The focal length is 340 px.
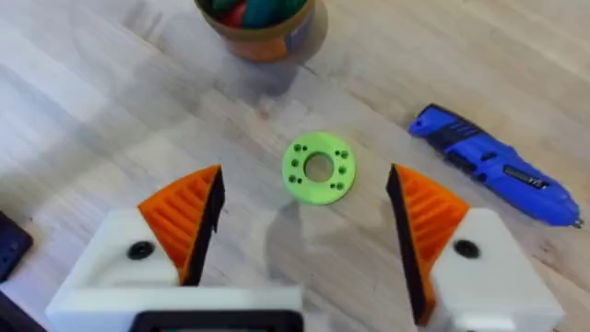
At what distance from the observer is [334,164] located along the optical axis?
0.407m

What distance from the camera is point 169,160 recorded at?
440 mm

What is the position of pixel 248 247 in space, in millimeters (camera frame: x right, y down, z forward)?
(-62, 107, 416)

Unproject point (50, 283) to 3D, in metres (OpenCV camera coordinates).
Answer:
(-0.311, 0.153, 0.421)

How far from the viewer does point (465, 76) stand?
438mm

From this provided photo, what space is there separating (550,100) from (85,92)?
0.615 m

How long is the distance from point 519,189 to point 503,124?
94mm

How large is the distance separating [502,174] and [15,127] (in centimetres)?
62.4

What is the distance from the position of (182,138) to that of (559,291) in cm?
48.9

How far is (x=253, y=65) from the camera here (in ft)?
1.498

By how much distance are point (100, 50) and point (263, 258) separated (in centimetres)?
36.9

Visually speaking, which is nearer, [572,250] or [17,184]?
[572,250]

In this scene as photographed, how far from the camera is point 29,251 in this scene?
0.430 metres

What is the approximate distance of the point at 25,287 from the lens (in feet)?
1.383

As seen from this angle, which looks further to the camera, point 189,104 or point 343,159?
point 189,104

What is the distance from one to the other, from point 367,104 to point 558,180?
0.812ft

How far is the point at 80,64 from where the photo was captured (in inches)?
18.58

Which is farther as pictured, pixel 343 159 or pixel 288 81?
pixel 288 81

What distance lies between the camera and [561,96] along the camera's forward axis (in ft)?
1.398

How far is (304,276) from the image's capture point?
0.406 m

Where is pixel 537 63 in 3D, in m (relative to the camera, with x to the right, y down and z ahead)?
(0.309, -0.127, 0.435)
